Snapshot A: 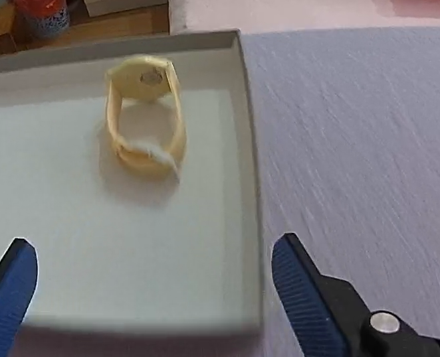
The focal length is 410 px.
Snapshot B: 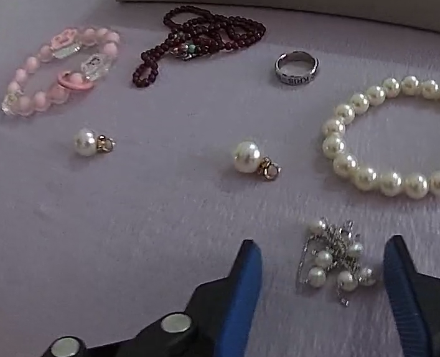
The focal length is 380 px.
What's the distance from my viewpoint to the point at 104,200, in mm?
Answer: About 164 mm
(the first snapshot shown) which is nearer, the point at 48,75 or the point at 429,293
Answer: The point at 429,293
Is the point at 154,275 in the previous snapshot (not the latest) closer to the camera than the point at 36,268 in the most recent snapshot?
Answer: No
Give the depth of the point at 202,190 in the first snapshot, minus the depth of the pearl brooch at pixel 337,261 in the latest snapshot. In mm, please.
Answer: 107 mm
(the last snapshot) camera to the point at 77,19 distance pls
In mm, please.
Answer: About 281 mm
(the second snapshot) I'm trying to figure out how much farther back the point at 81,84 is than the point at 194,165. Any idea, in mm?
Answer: About 48 mm
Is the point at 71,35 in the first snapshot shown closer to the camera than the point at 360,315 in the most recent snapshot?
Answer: No
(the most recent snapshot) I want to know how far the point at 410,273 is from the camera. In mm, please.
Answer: About 88 mm
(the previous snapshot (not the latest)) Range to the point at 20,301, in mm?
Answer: About 93 mm
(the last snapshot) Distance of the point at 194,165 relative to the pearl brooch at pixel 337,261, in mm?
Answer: About 72 mm
